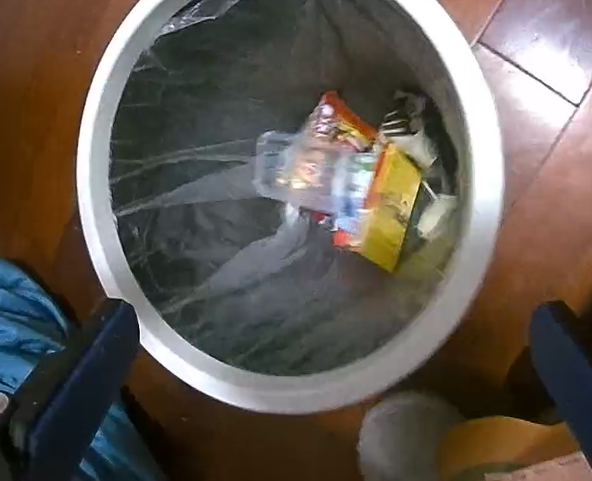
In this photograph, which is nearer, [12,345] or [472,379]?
[472,379]

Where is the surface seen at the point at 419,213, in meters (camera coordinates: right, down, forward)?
(0.108, -0.023, 0.400)

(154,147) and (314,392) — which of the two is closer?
(314,392)

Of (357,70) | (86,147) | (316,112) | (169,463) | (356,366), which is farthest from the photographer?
(169,463)

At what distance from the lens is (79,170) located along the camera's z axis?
27.8 cm

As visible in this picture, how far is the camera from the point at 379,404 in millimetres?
485

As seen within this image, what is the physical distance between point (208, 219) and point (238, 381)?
0.15 meters

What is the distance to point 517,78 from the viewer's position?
1.318 ft

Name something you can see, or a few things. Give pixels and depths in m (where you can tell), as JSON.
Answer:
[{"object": "clear plastic bag", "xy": [215, 275]}, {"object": "yellow carton", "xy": [394, 215], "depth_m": 0.398}, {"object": "clear plastic bottle", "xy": [305, 170]}]

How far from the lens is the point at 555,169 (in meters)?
0.40

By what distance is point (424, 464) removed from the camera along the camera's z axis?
417 mm

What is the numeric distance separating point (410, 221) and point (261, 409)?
231mm

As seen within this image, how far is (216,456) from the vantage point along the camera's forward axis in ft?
2.05

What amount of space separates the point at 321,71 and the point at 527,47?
0.22 meters

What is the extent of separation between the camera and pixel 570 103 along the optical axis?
385mm

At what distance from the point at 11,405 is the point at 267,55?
293 millimetres

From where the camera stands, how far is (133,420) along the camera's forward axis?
685 mm

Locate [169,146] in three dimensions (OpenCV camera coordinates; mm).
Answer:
(-92, -66, 326)
